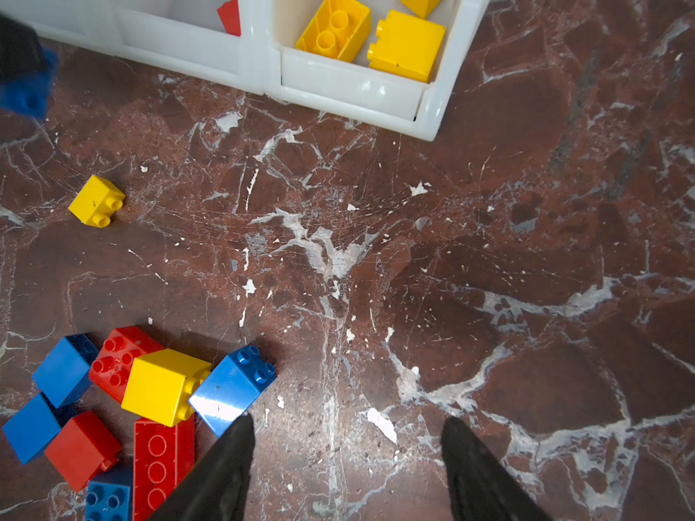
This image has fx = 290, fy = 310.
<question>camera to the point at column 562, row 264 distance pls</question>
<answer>203 mm</answer>
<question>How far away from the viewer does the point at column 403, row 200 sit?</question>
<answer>216 mm</answer>
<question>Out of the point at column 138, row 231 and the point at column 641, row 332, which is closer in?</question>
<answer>the point at column 641, row 332</answer>
